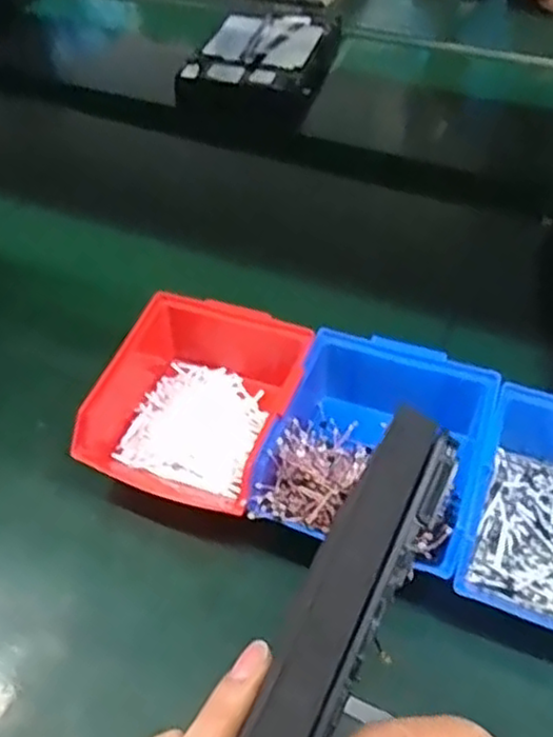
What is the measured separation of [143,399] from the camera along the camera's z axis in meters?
0.504

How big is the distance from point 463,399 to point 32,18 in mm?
1022

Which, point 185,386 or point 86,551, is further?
point 185,386

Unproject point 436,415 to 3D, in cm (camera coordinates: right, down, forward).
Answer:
(10.7, 3.1, 48.2)

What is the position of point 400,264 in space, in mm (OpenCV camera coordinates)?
(172, -144, 996)

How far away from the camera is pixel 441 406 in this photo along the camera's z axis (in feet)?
1.560

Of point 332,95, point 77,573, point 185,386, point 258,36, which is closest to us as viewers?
point 77,573

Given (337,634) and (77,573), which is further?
(77,573)

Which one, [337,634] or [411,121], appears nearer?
[337,634]

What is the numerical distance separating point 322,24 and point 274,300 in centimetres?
41.3

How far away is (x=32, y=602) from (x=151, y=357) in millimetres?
178

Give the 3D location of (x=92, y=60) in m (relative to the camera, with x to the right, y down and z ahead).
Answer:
(-0.388, -0.647, 1.479)

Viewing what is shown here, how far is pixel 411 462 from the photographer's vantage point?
0.549 feet

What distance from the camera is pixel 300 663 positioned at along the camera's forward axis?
0.149 m

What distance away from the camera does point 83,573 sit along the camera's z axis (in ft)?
1.436

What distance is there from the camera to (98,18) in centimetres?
132.6

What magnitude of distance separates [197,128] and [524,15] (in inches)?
20.80

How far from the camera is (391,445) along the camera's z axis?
169 millimetres

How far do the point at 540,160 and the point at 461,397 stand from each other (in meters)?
0.873

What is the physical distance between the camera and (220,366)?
1.768 ft

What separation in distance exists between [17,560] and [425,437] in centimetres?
34.0

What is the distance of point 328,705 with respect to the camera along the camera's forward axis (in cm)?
14.7

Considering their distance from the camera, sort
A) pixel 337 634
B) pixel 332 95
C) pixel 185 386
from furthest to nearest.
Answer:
pixel 332 95, pixel 185 386, pixel 337 634
